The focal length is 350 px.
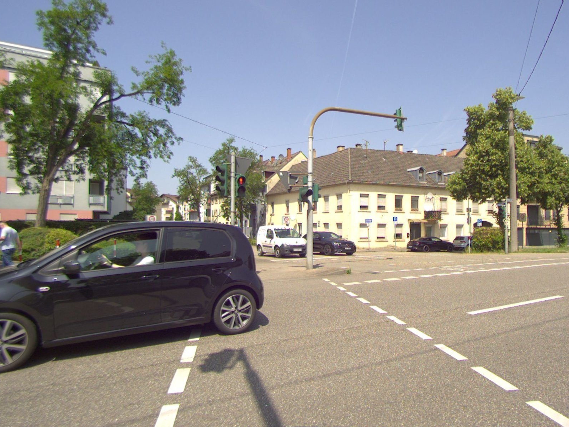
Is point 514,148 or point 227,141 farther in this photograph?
point 227,141

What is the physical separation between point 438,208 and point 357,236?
381 inches

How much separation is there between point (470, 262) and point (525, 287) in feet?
19.3

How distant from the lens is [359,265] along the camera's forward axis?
1279cm

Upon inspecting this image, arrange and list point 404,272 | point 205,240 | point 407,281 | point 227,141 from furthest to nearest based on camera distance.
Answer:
point 227,141 > point 404,272 > point 407,281 > point 205,240

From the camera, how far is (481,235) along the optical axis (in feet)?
83.8

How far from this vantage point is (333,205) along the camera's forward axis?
36415 mm

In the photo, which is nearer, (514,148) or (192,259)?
(192,259)

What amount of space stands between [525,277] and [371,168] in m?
28.5

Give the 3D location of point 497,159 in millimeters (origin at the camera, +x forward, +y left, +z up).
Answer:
(24700, -15546, 3774)

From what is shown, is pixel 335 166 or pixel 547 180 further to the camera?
pixel 335 166

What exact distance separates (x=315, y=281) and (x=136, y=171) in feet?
60.6

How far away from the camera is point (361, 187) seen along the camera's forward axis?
34.5 metres

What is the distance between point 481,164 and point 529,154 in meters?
4.19

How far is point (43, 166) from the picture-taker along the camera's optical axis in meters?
22.1

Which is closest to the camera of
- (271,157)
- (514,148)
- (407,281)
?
(407,281)

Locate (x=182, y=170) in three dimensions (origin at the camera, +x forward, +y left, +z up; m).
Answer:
(68.48, 19.50, 7.93)

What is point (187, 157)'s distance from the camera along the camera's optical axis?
7267 centimetres

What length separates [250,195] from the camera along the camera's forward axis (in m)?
46.8

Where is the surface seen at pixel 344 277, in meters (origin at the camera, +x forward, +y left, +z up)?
(9.84, -1.72, -1.76)

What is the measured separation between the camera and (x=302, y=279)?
962 cm

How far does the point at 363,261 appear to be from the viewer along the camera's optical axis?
1514 cm

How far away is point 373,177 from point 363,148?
7.43m
